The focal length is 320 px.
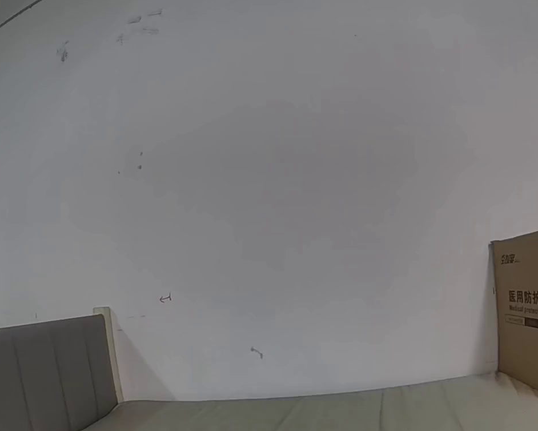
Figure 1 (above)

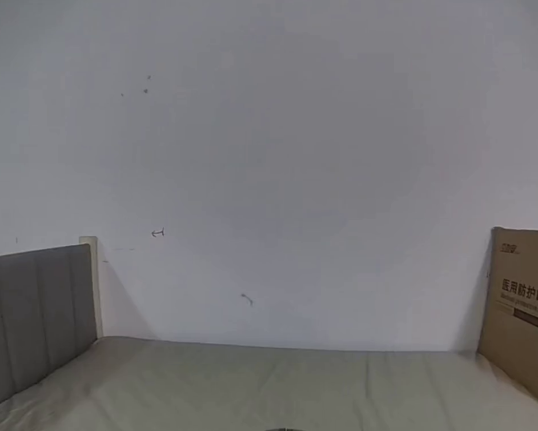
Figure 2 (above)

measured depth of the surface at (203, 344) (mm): 1064
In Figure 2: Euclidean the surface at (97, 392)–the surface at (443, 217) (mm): 1232
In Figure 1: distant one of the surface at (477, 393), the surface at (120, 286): surface at (120, 286)
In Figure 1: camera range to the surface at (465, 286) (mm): 1025
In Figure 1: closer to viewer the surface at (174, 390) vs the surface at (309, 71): surface at (174, 390)
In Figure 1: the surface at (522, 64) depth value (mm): 1191
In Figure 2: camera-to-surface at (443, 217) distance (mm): 1072
